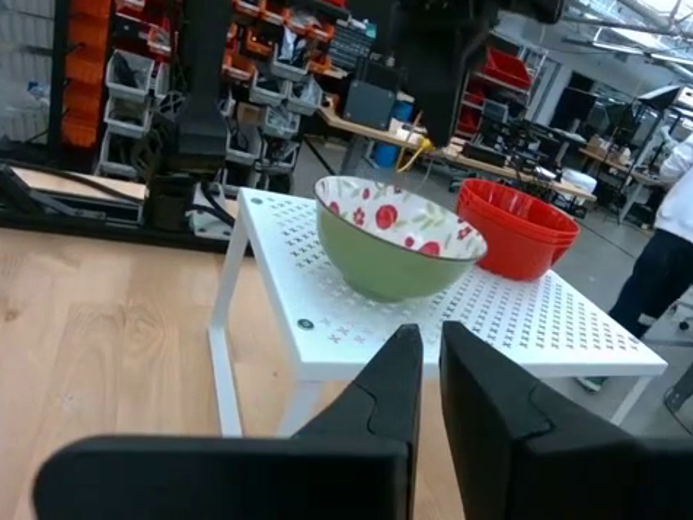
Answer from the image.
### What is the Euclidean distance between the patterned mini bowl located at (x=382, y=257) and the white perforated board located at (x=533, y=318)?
~16.4 cm

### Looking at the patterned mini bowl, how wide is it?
~9.7 cm

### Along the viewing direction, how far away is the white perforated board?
~37.9 cm

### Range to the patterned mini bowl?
~28.2 cm

